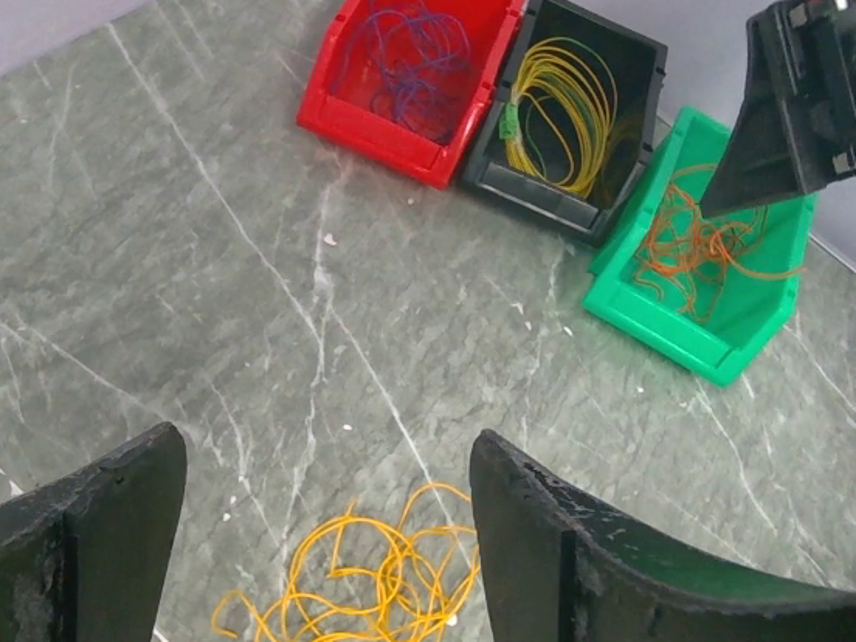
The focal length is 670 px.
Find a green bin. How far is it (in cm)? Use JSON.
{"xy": [714, 346], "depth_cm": 46.6}
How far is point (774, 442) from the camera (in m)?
0.499
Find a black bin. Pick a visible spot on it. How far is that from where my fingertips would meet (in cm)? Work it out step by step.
Where the fingertips would meet: pixel (325, 441), depth: about 14.9 cm
Black bin: pixel (631, 51), depth: about 54.2 cm
Forward = object depth - fingertip depth = 54.2 - 14.9 = 39.3 cm
Right of the fingertips: about 23.3 cm
Down from the fingertips: about -27.1 cm
Straight-line distance = sqrt(forward^2 + right^2 + down^2) = sqrt(39.3^2 + 23.3^2 + (-27.1)^2) = 53.1 cm
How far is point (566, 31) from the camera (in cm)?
54.4
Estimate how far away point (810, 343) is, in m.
0.548
